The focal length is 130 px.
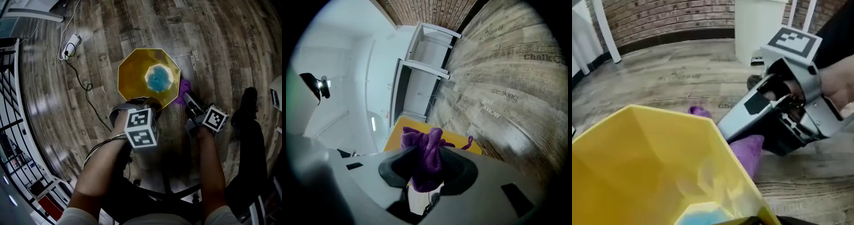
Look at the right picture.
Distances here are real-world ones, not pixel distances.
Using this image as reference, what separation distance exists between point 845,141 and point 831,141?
0.075 meters

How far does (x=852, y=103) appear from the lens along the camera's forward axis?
48.7 cm

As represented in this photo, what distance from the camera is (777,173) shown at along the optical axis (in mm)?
318

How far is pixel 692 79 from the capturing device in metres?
0.748

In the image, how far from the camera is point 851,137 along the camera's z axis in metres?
0.346

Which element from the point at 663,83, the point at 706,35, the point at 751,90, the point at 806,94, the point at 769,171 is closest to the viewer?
the point at 806,94

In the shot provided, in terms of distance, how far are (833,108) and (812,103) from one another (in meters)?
0.034

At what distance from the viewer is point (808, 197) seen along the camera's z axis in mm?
245

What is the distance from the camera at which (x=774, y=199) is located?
26.9 centimetres

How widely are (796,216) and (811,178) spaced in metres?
0.127

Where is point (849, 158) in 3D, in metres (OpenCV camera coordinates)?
(0.468, 0.133, 0.287)

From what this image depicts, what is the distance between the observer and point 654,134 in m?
0.161

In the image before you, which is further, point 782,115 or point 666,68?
point 666,68

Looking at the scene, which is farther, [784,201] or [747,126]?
[784,201]

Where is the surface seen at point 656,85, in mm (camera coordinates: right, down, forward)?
(-302, -145, 769)

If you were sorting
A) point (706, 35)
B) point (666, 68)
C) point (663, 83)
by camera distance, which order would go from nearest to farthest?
point (663, 83) < point (666, 68) < point (706, 35)

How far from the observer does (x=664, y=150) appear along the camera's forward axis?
0.163 m

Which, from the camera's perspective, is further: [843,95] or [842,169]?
[842,169]

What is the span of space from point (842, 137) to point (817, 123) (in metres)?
0.441

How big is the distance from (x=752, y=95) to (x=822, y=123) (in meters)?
0.086

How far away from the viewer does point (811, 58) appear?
128 millimetres

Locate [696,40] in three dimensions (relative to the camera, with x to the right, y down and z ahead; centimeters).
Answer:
(-17.6, -65.7, 129.2)

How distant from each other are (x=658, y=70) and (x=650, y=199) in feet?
2.927
